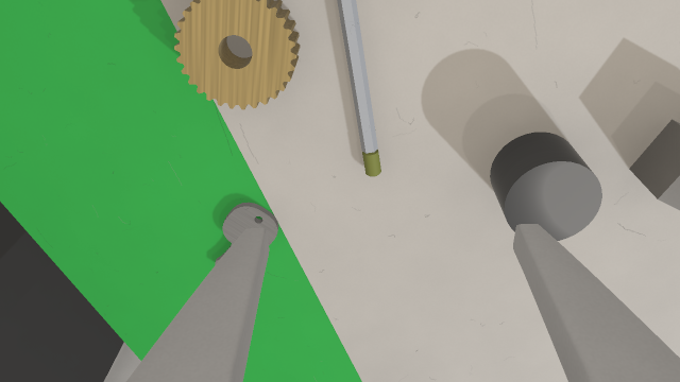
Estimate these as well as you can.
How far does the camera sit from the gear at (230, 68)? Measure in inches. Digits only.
8.1
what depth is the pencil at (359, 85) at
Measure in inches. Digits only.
8.5
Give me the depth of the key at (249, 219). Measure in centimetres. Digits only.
25.3
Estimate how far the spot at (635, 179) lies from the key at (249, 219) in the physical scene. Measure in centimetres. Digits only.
17.7
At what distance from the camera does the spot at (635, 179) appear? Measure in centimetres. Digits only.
24.0
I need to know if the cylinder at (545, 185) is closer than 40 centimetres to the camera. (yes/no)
yes
